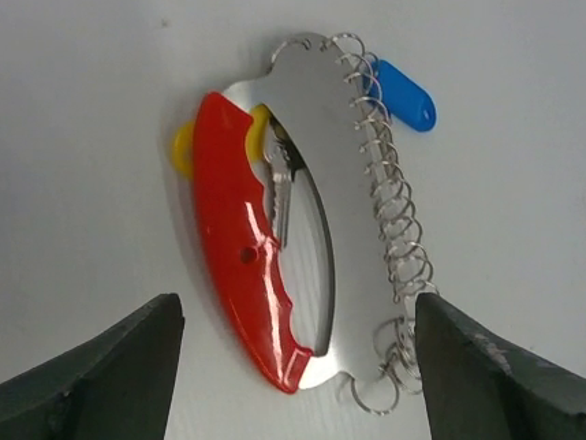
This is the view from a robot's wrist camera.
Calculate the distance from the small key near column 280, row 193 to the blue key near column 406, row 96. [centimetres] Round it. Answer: 9 centimetres.
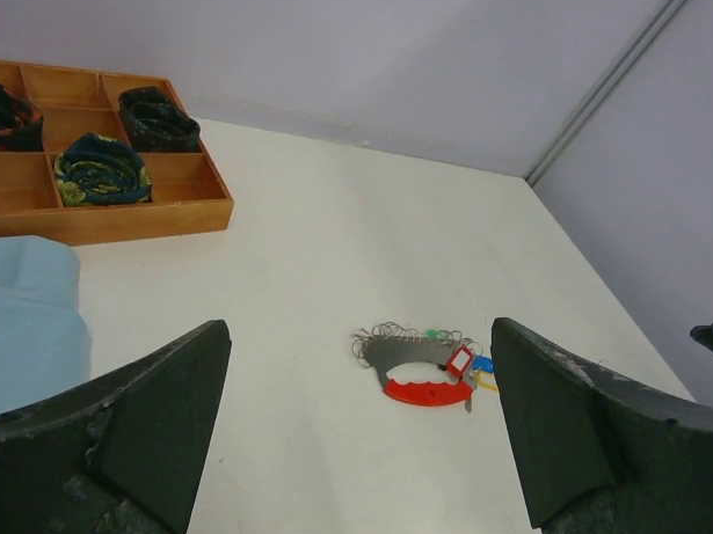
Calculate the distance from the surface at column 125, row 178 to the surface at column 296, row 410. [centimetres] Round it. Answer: 31 centimetres.
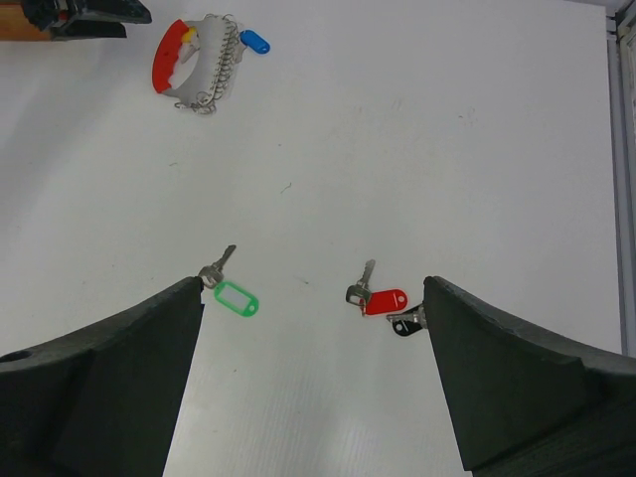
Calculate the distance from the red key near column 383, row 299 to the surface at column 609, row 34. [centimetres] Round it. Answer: 50 centimetres.
